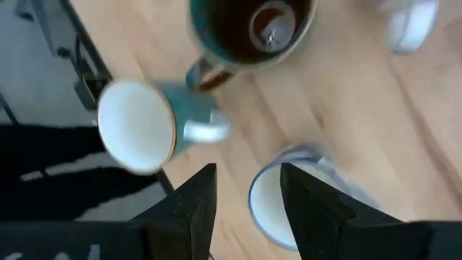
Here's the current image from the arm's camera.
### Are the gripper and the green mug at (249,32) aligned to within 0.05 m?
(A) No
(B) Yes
A

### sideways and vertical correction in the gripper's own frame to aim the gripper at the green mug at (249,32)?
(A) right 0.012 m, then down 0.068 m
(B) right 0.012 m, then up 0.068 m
B

